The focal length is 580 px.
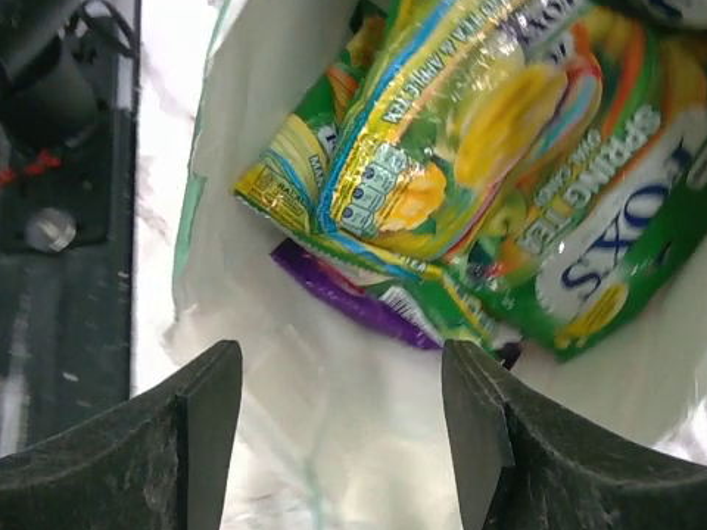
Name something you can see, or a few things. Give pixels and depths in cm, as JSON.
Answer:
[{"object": "snacks", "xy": [483, 145], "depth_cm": 21.1}]

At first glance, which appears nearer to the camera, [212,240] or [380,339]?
[212,240]

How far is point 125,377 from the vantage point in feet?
1.10

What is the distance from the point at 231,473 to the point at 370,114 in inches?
8.05

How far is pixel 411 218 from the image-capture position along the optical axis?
0.23 m

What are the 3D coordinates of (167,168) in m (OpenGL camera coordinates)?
(-0.125, 0.065, -0.395)

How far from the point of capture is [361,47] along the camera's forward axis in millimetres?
247

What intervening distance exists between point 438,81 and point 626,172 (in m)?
0.08

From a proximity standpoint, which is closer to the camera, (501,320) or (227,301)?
(227,301)

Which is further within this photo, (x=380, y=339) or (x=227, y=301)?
(x=380, y=339)

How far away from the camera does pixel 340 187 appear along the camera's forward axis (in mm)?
216

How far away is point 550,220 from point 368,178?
7.8cm

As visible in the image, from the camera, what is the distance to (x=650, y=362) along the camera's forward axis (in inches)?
9.54

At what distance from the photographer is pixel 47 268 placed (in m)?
0.37

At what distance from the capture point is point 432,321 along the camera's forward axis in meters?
0.25

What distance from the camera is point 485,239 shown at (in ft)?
0.82

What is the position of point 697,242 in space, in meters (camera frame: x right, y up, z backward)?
(0.149, 0.010, -0.245)

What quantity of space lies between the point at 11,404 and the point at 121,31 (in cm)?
28.2
